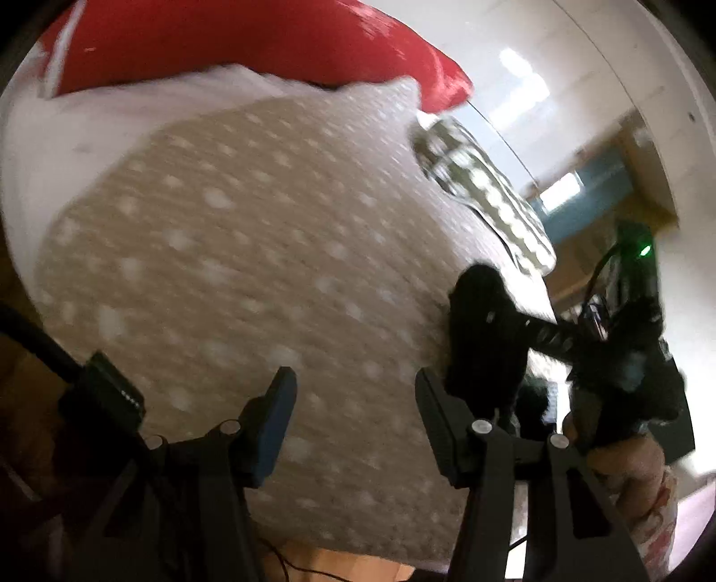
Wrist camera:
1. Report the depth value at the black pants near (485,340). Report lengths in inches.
7.6 in
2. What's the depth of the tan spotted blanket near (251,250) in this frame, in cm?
16.2 cm
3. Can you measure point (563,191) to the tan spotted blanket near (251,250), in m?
3.567 m
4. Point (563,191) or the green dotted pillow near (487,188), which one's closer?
the green dotted pillow near (487,188)
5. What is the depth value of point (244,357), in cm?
13.4 cm
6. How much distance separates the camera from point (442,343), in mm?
247 mm
